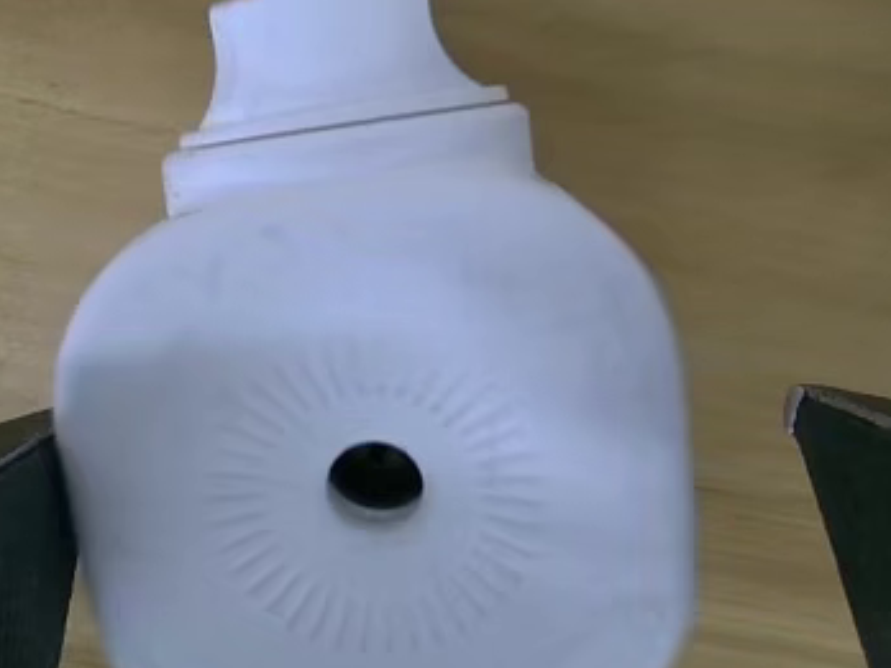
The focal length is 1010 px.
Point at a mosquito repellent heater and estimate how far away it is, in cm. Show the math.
Position in the image: (372, 479)
Edges: (73, 319), (648, 277)
Apparent span = sqrt((648 - 73)^2 + (319 - 277)^2) = 577 px
Real span: about 5.1 cm
Depth = focal length * real span / apparent span = 1010 * 5.1 / 577 = 8.9 cm
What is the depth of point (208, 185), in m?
0.092
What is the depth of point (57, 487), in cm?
9.3
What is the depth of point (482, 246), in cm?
8.4
